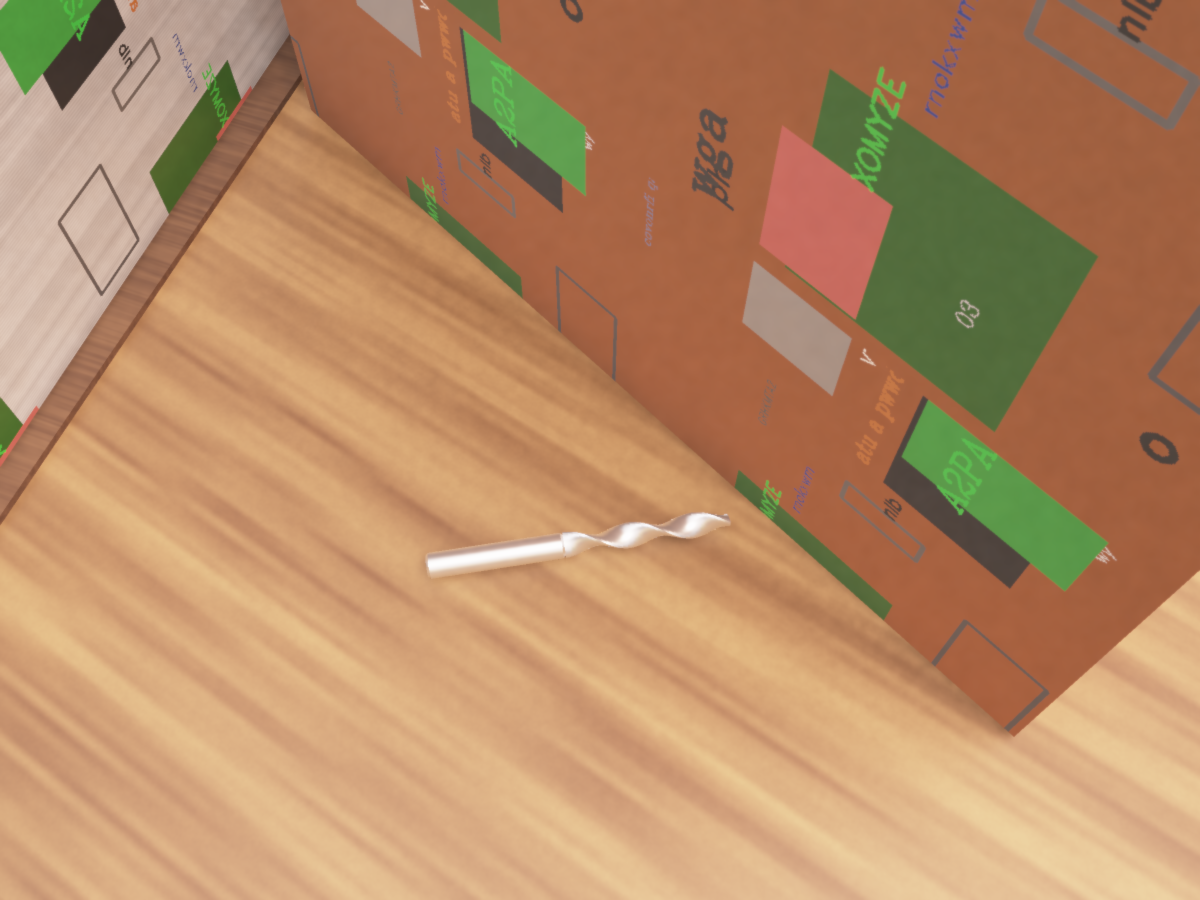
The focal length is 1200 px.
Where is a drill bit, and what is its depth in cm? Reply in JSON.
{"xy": [565, 544], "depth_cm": 22.9}
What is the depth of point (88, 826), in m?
0.206
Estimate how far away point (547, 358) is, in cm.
25.3
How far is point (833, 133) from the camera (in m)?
0.149
